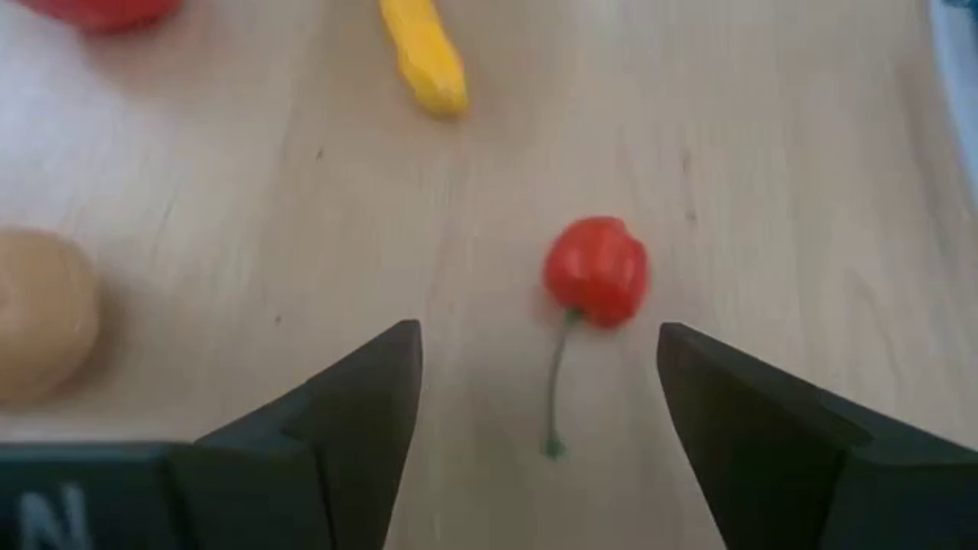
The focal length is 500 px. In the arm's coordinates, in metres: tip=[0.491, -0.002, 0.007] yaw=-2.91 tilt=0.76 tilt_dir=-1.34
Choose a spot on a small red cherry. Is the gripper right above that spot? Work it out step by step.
Small red cherry: at (595, 271)
Going straight down, the gripper lands at: (530, 369)
Offset right in the picture ≈ 0.014 m
Offset up in the picture ≈ 0.020 m
Picture right, in the arm's axes = (cos(yaw), sin(yaw)) = (cos(-2.91), sin(-2.91)) = (-0.973, -0.230)
Picture up, in the arm's axes = (-sin(yaw), cos(yaw)) = (0.230, -0.973)
Move = offset right × picture right + offset up × picture up = 0.014 × (-0.973, -0.230) + 0.020 × (0.230, -0.973) = (-0.009, -0.023) m
Target = tip + move = (0.491, -0.002) + (-0.009, -0.023) = (0.482, -0.025) m
Distance to move = √((-0.009)² + (-0.023)²) = 0.025 m
Lined up (within 0.02 m)? 0.025 ≥ 0.02, so no
